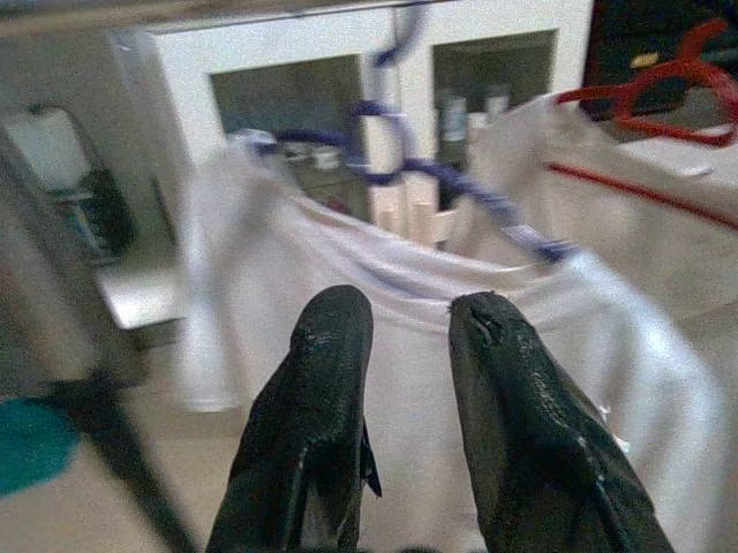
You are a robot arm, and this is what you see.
1. What distance separates the spot at (580, 392) from the camera?
6.7 cm
2. Which sits further from the lens, the spot at (434, 277) or the spot at (504, 375)?
the spot at (434, 277)
3. please estimate depth for the spot at (314, 386)
6.8 cm
4. depth of the spot at (268, 445)
6.2 cm
5. Could you figure out which of the spot at (383, 296) and the spot at (552, 54) is farther away?
the spot at (552, 54)
